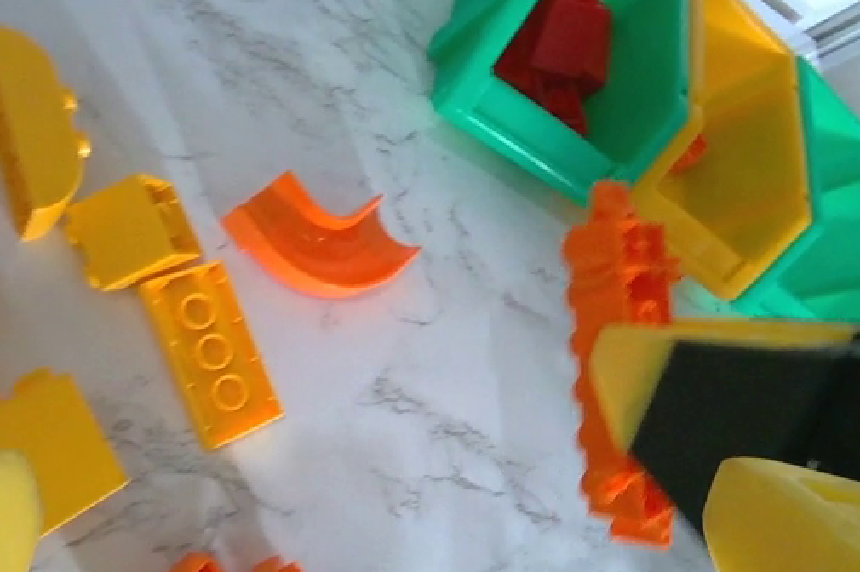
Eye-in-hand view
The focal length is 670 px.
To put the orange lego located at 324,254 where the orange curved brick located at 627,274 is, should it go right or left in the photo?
Right
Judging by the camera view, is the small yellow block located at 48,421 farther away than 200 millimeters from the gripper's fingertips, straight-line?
No
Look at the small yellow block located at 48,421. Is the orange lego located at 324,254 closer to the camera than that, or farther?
Farther
